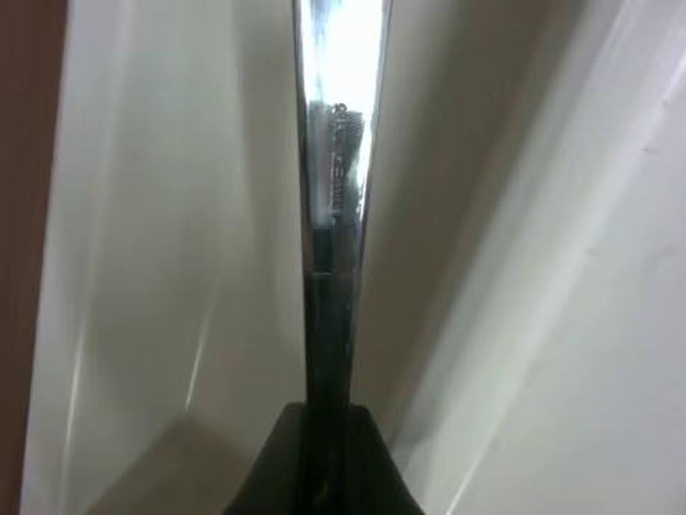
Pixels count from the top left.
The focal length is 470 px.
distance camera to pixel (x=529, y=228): 4.6 inches
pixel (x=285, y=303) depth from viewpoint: 6.0 inches
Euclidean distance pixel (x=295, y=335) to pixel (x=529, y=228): 3.1 inches
